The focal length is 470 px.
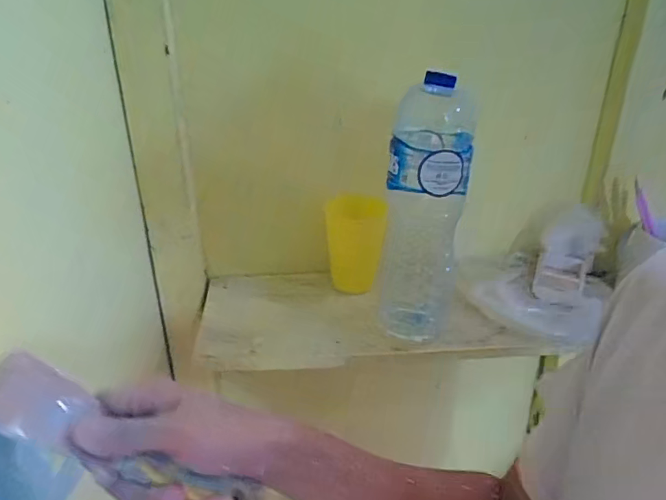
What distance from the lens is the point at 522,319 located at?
59.4 cm

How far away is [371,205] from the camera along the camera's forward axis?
0.577 meters

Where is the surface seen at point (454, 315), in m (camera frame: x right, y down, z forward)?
(0.153, 0.082, 0.589)

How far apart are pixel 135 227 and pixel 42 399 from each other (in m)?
0.338

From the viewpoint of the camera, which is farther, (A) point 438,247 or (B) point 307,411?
(B) point 307,411

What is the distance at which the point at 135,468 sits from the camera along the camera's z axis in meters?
0.284

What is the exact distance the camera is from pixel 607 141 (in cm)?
66.5

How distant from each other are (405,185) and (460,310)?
0.692 ft

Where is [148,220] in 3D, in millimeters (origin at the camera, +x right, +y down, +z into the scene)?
(-230, -37, 587)

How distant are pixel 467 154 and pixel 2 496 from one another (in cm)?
43.9

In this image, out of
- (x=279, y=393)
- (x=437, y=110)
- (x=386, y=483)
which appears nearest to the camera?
(x=386, y=483)

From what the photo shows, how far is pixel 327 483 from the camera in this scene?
338 mm

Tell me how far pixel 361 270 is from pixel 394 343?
0.108 meters

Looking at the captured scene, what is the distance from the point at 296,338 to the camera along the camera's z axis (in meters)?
0.538

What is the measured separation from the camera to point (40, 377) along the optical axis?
0.284m

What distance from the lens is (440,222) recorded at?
49.0cm

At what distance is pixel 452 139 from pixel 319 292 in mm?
259

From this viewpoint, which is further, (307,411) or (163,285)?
(307,411)

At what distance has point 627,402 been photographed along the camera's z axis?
0.239 meters

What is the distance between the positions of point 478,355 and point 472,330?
0.107ft

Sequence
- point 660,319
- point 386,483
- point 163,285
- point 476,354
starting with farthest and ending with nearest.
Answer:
point 163,285
point 476,354
point 386,483
point 660,319

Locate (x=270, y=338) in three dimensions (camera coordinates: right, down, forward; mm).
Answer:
(-72, 101, 536)

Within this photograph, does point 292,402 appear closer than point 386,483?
No
